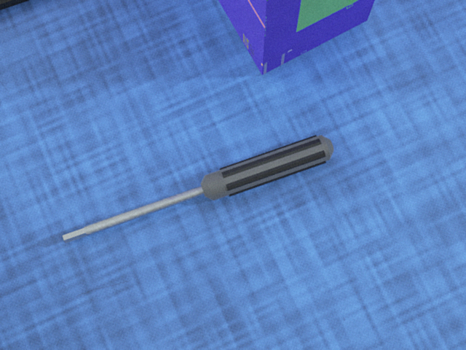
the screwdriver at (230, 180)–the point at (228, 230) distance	23 mm
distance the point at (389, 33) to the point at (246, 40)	67 mm
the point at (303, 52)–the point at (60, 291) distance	152 mm
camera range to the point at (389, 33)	334 mm
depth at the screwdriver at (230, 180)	308 mm
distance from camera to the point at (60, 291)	310 mm
